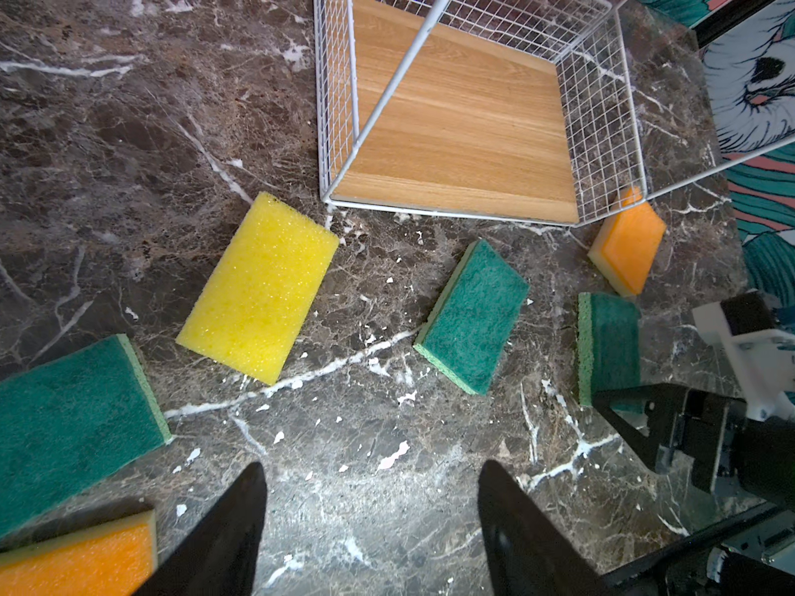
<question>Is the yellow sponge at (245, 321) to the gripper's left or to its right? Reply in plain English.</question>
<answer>The yellow sponge at (245, 321) lies to the gripper's left.</answer>
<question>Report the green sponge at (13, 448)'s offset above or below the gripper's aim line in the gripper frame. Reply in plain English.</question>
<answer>The TCP, moving up or down in gripper coordinates to center on the green sponge at (13, 448), needs to go 6.3 cm down.</answer>
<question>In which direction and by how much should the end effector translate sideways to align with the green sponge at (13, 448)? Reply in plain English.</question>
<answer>The side offset from the fingertips to the green sponge at (13, 448) works out to 18.7 cm left.</answer>
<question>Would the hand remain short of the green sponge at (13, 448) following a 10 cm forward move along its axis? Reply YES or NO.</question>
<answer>NO</answer>
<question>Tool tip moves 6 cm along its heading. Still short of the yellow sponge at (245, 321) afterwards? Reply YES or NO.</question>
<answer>YES</answer>
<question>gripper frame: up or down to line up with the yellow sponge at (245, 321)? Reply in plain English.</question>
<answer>In the tool frame, pointing straight at the yellow sponge at (245, 321) requires the gripper to move down.</answer>
